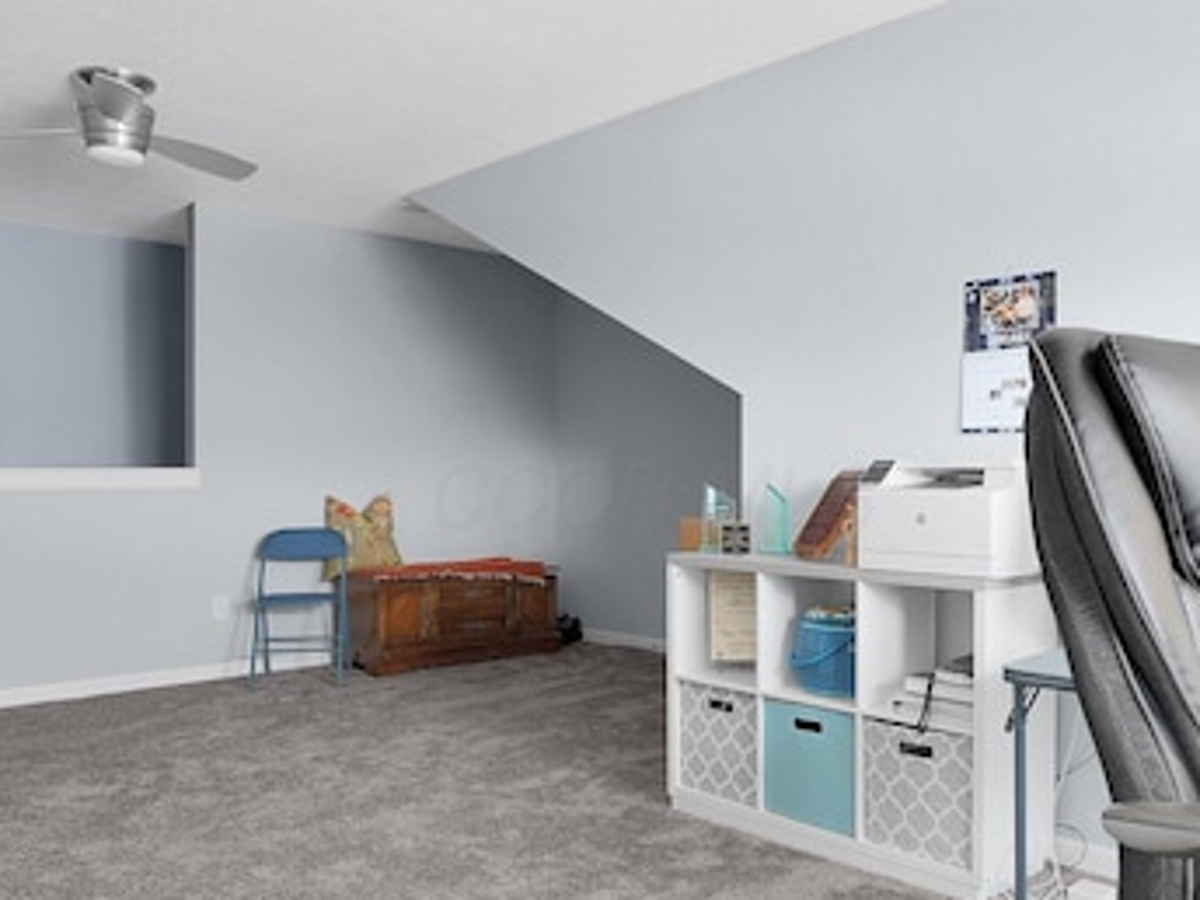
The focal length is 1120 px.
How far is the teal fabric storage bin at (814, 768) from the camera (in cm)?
308.0
